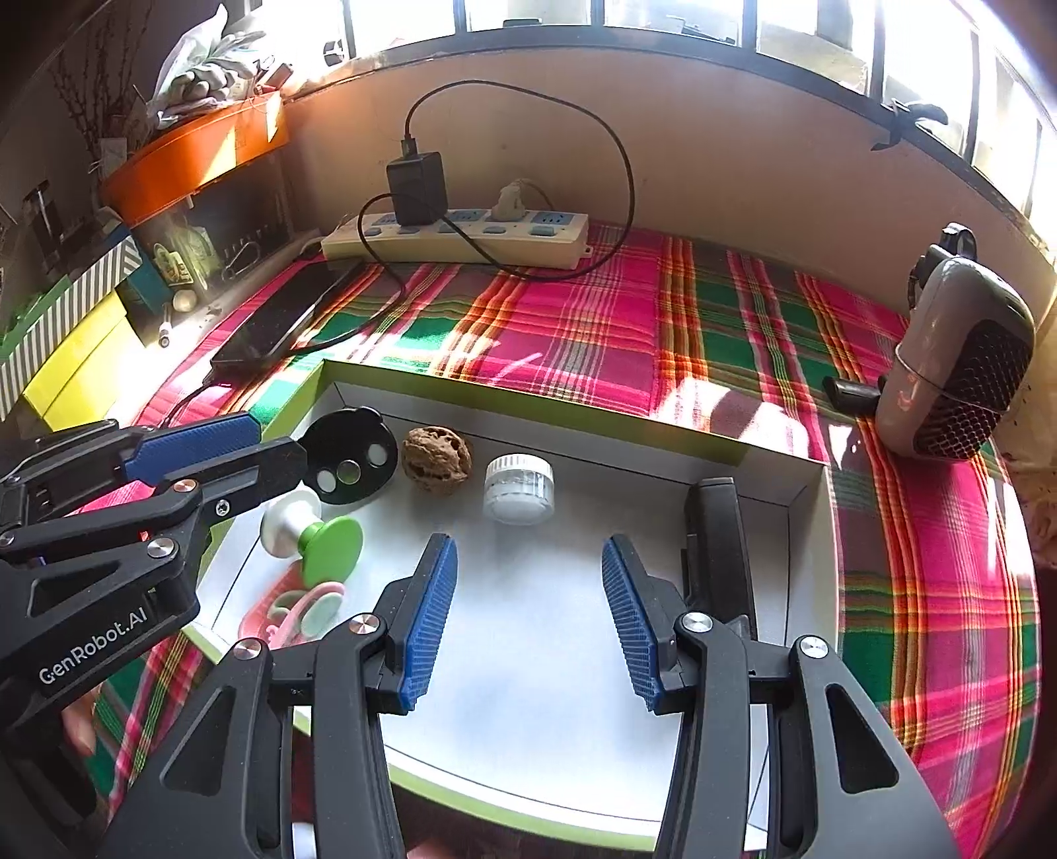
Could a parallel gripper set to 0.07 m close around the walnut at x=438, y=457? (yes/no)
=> Yes.
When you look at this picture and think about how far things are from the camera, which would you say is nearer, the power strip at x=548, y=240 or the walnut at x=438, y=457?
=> Going with the walnut.
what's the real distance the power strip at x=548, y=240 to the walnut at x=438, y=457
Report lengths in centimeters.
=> The distance is about 21.8 cm.
